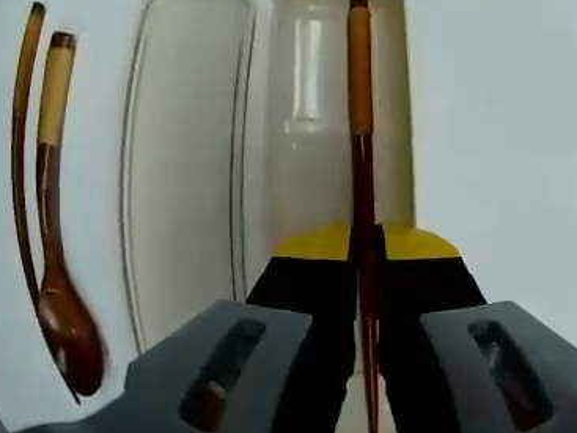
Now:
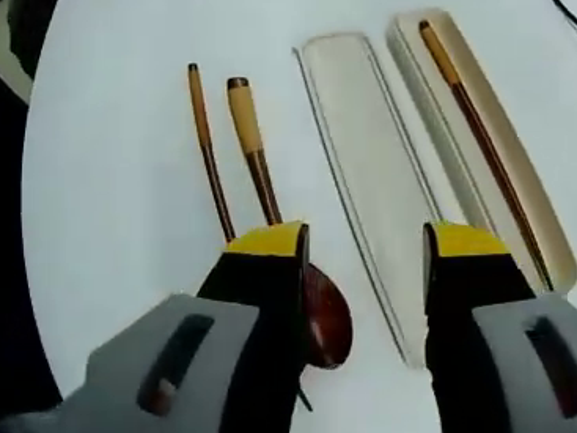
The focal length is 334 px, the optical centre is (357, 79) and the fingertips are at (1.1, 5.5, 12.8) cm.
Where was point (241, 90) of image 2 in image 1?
[62, 53]
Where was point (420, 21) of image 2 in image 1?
out of view
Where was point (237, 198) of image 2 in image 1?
[30, 199]
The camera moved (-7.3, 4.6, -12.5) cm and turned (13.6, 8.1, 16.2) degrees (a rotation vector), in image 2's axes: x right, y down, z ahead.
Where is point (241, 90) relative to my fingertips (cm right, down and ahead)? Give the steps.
Match in image 1: (62, 53)
Lens distortion: too large to triangulate
Depth by eye ≈ 20.9 cm
Right of the camera ≈ -7.6 cm
Down from the camera ≈ 0.8 cm
Offset = (right, down, depth) - fingertips = (-7.6, 0.8, 20.9) - (1.1, 5.5, 12.8) = (-8.7, -4.7, 8.1) cm
Between the fingers? no
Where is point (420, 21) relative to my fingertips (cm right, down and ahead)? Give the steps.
Match in image 1: out of view, so can't triangulate
Depth by eye ≈ 25.8 cm
Right of the camera = (x - centre x) × depth / focal length = (420 - 357) × 25.8 / 334 = 4.9 cm
Down from the camera = (y - centre y) × depth / focal length = (21 - 79) × 25.8 / 334 = -4.5 cm
Offset = (right, down, depth) - fingertips = (4.9, -4.5, 25.8) - (1.1, 5.5, 12.8) = (3.8, -10.0, 13.0) cm
Between the fingers? no
